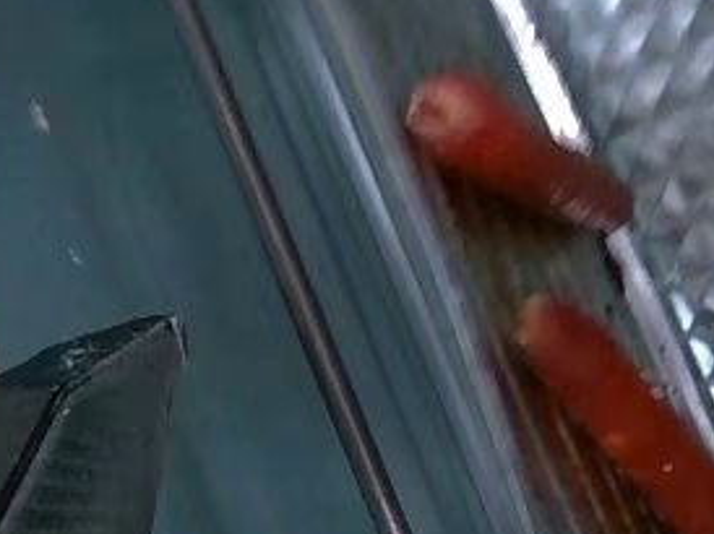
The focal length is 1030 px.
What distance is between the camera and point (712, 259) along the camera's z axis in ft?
1.168

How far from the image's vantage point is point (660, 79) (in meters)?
0.359

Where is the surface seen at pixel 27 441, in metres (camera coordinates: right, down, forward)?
(-0.023, 0.012, 0.072)

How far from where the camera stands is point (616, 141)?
36.5cm

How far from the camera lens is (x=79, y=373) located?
0.261 ft

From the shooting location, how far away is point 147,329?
0.096 m

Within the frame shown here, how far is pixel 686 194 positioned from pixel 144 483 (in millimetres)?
303

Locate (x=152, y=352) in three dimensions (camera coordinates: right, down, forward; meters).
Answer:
(-0.018, 0.008, 0.094)

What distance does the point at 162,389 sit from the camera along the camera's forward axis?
3.79 inches

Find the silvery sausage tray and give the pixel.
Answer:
(504, 290)

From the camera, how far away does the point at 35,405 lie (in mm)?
75

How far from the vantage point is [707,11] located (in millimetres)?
350
